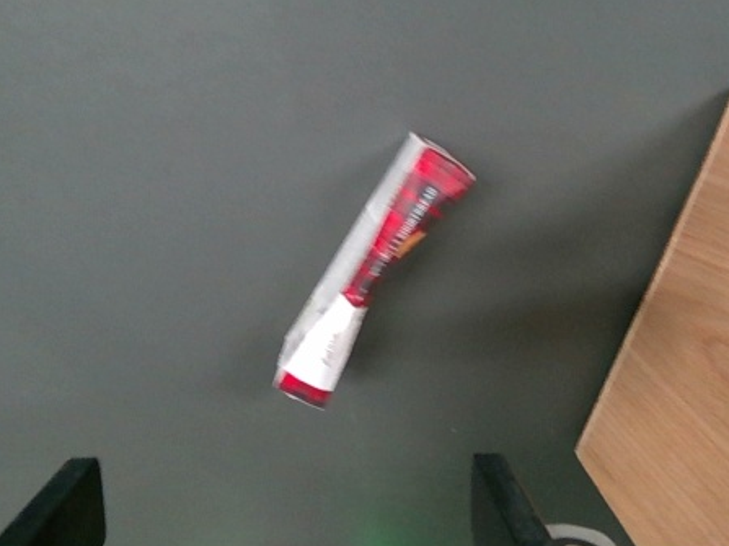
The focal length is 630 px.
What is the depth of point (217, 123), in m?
0.52
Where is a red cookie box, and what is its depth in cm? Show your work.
Location: (374, 269)
Edge pixels: (285, 391), (446, 150)
Apparent size = √((446 − 285)² + (391 − 150)²) = 290 px
True size ≈ 21.0 cm
Depth = focal length × true size / apparent size = 630 × 21.0 / 290 = 45.6 cm
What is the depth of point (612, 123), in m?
0.52
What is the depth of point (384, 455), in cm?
60.9
